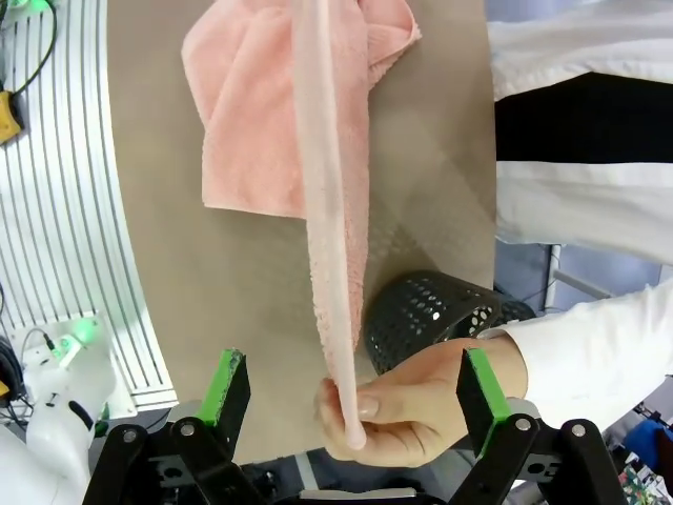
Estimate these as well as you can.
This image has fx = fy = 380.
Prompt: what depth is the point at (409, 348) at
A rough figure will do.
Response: approximately 44 cm

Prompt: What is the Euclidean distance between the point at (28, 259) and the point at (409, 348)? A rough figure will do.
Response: approximately 68 cm

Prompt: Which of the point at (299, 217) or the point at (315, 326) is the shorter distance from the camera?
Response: the point at (299, 217)

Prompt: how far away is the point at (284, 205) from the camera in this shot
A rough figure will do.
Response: approximately 49 cm

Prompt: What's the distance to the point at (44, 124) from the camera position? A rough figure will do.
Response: approximately 49 cm

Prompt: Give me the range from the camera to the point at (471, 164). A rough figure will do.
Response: approximately 59 cm

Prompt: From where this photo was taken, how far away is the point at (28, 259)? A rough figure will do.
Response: approximately 54 cm

